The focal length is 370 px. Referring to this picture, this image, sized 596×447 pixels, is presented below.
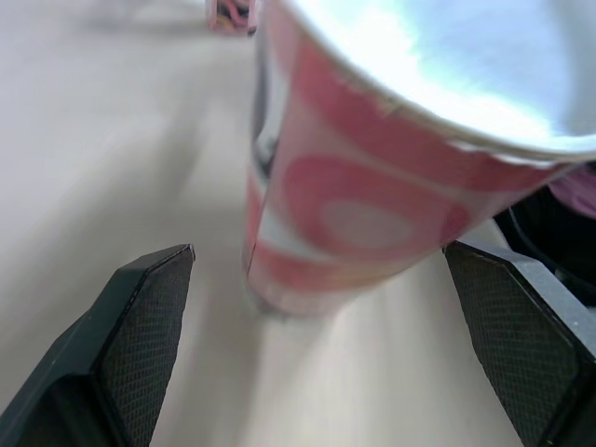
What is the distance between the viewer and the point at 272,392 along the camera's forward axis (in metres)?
0.156

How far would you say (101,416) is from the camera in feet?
0.189

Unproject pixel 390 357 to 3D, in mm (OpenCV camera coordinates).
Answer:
(45, 65, 177)

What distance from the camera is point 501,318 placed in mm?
73

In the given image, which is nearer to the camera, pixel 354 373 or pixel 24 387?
pixel 24 387

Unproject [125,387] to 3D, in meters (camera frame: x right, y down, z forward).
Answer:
(-0.030, 0.028, 0.062)

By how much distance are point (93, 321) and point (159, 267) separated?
2.0 centimetres

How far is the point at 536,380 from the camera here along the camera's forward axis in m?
0.064

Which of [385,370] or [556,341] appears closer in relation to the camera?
[556,341]

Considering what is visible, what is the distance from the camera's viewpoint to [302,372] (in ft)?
0.542

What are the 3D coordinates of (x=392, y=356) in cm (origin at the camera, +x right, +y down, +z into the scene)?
(4.6, 6.5, 17.8)

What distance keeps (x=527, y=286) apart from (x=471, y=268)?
0.017 m

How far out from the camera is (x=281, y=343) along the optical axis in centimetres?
17.4

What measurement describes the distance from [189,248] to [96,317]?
0.038 metres

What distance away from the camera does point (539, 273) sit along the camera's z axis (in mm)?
70

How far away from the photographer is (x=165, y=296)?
8.1 centimetres

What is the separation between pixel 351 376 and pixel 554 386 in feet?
0.386

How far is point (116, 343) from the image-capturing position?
6.0 cm

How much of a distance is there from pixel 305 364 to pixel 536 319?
0.398ft

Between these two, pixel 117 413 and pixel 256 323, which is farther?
pixel 256 323
